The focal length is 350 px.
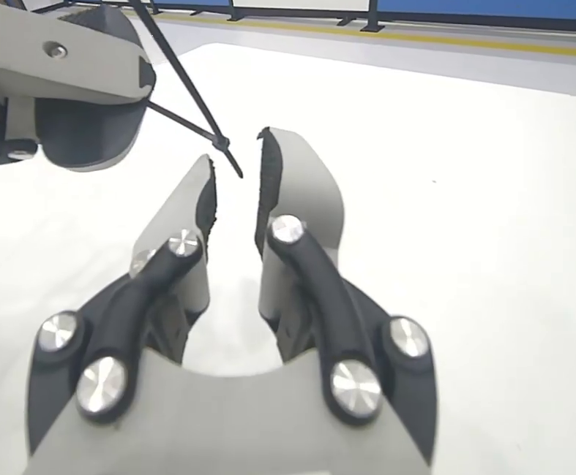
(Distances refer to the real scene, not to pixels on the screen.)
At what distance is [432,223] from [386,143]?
11.1 centimetres

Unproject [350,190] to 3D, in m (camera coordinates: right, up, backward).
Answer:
(0.058, 0.047, -0.317)

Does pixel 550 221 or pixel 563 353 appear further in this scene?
pixel 550 221

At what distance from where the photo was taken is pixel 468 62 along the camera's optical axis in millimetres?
1680

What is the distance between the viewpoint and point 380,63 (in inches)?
68.34

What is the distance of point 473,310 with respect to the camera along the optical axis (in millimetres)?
244

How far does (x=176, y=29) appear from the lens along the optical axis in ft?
8.003

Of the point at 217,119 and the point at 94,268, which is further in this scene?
the point at 217,119

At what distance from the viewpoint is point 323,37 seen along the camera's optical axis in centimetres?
203.0

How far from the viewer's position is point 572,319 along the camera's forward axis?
239mm

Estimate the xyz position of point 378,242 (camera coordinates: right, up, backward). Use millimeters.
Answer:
(71, 1, -280)

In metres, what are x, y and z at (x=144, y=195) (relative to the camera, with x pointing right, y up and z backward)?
(-0.148, 0.045, -0.329)

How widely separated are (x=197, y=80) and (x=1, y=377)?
0.450 meters

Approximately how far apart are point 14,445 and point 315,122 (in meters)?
0.374

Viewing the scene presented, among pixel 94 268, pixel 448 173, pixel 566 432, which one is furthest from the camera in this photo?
pixel 448 173

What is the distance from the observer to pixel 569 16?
1.680 meters

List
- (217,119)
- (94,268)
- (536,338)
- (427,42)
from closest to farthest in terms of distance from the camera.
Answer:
(536,338)
(94,268)
(217,119)
(427,42)

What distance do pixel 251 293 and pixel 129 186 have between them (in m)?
0.190

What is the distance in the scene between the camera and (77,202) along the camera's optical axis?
12.81 inches

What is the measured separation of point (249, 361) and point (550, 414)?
0.155m

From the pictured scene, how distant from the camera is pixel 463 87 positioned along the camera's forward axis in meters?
0.414

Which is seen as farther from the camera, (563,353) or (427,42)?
(427,42)

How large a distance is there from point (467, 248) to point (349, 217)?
0.279 ft
